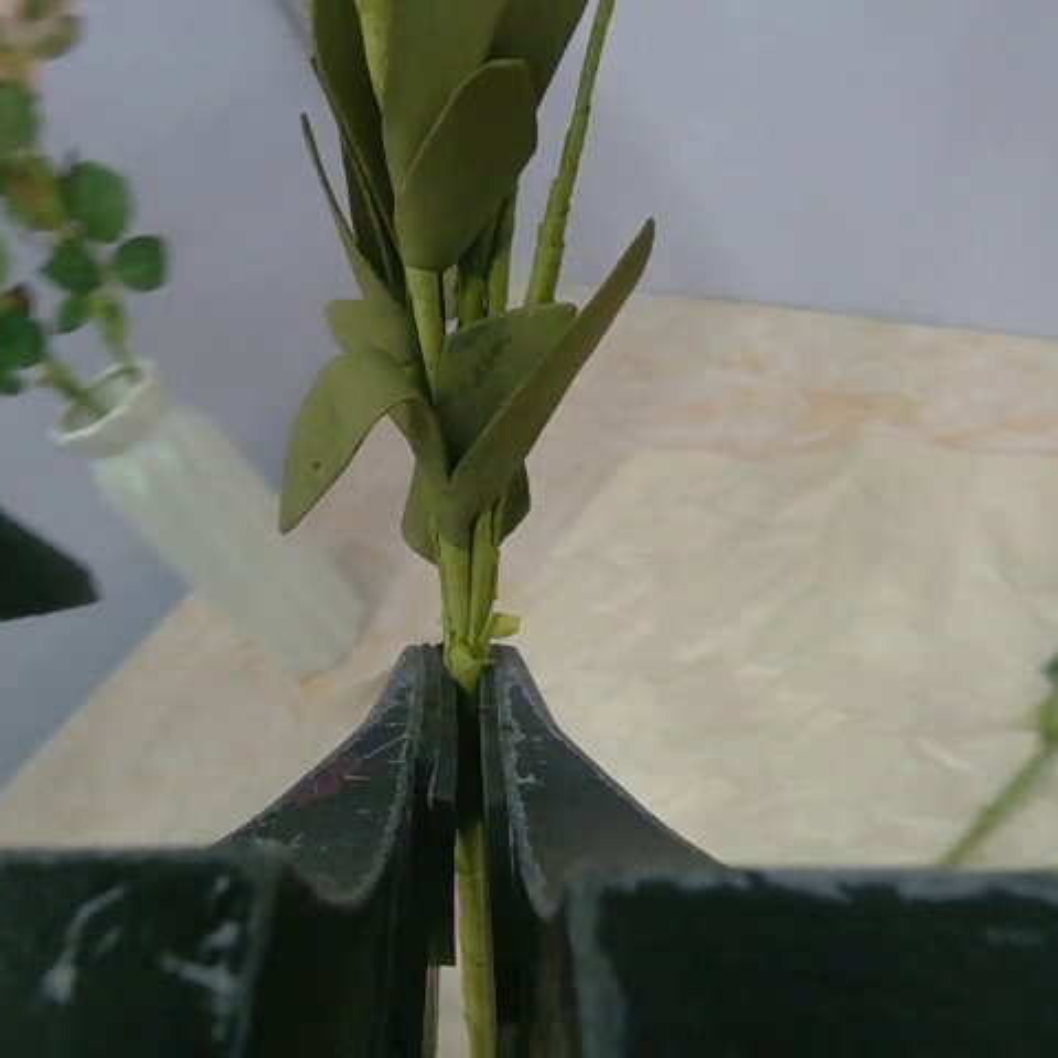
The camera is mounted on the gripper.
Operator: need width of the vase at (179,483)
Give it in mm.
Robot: Close to 78 millimetres.
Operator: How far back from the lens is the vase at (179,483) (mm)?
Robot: Approximately 564 millimetres.
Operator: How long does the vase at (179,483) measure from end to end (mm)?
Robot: 242 millimetres, roughly.
